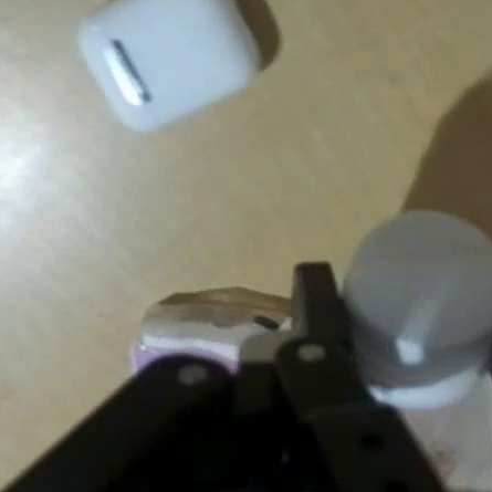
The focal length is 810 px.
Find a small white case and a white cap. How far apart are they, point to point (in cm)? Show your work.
Small white case: at (168, 48), depth ≈ 25.7 cm
White cap: at (428, 289), depth ≈ 15.7 cm
Difference across the image ≈ 9.4 cm
Depth difference = 25.7 - 15.7 = 10.0 cm
Straight-line distance = sqrt(difference across the image^2 + depth difference^2) = sqrt(9.4^2 + 10.0^2) = 13.7 cm
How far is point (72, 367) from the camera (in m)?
0.328
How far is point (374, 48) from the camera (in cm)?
27.2
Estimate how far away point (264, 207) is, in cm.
29.6
